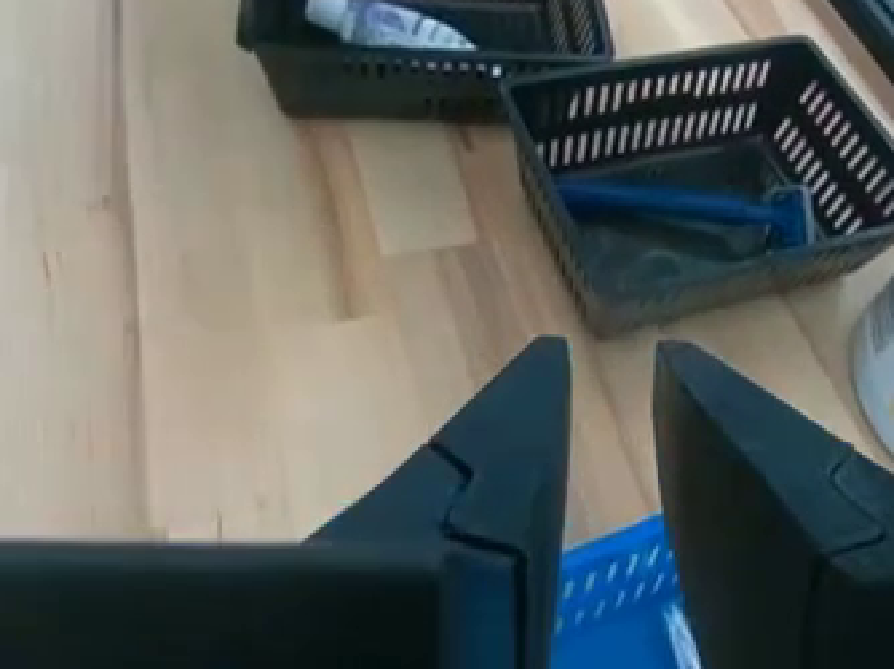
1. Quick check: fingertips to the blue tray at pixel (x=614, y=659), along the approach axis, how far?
Something like 10.8 centimeters.
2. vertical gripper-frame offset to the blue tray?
16.7 centimeters down.
